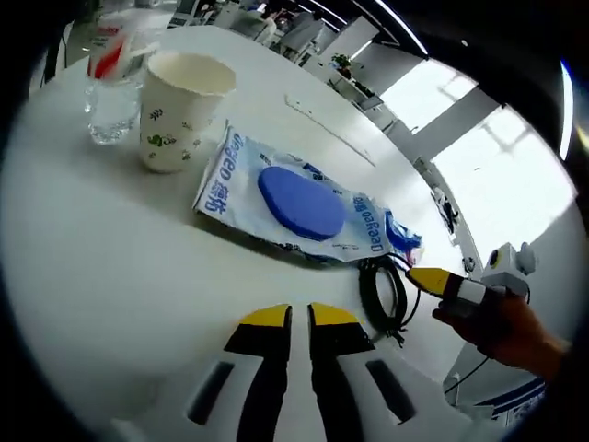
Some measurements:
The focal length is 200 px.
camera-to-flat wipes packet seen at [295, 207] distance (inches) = 7.1
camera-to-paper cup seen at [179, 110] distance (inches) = 3.1
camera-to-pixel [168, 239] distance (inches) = 4.3
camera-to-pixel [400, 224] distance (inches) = 15.1
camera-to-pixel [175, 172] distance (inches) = 5.2
